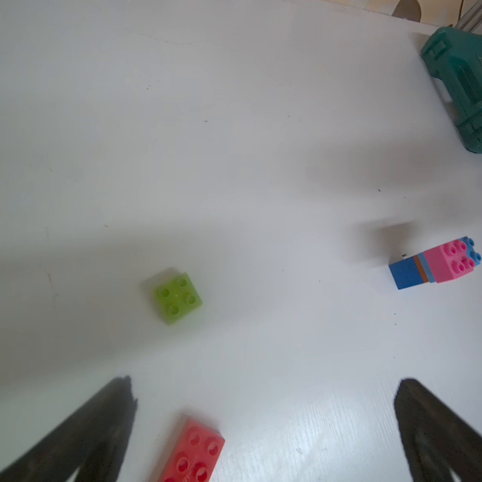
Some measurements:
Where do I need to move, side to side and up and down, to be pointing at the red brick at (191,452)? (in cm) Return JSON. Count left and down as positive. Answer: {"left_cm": 5.5, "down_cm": 13.7}
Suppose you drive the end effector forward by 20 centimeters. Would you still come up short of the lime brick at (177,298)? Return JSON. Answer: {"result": false}
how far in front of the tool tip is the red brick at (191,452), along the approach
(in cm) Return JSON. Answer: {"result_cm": 5.0}
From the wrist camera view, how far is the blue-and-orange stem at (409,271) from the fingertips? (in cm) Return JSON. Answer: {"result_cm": 27.8}
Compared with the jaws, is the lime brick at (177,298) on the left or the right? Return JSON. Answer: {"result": "left"}
